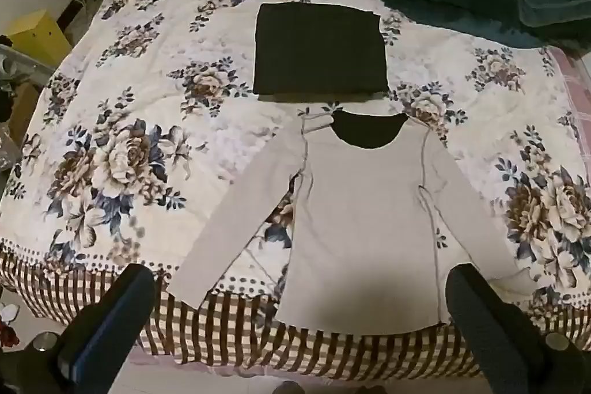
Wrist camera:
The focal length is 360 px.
Which way the yellow box seen at column 37, row 37 moves to reach the folded black garment seen at column 319, row 49, left or right in the image: right.
the yellow box seen at column 37, row 37 is the destination; in depth from the camera, the folded black garment seen at column 319, row 49 goes farther
